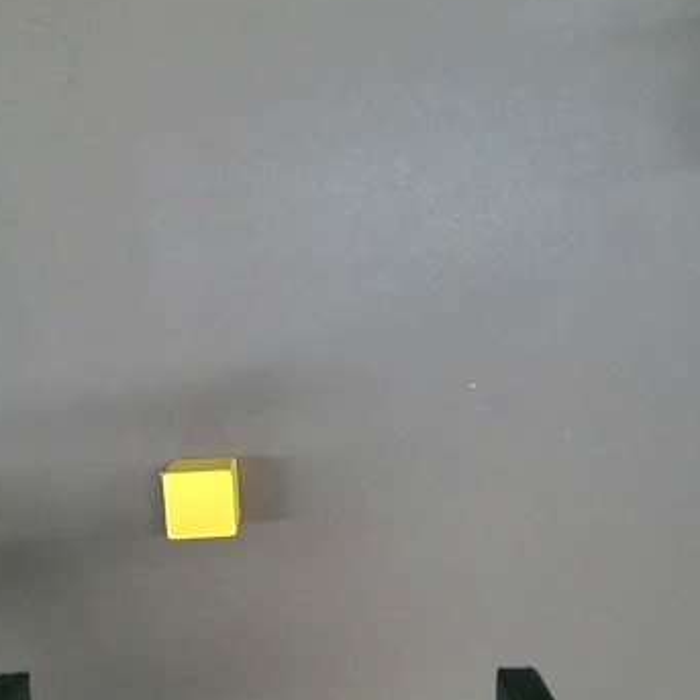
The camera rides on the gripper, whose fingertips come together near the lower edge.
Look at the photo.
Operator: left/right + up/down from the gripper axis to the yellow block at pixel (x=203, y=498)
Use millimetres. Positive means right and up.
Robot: -67, -58
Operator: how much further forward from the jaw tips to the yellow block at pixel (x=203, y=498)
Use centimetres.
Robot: 39.4
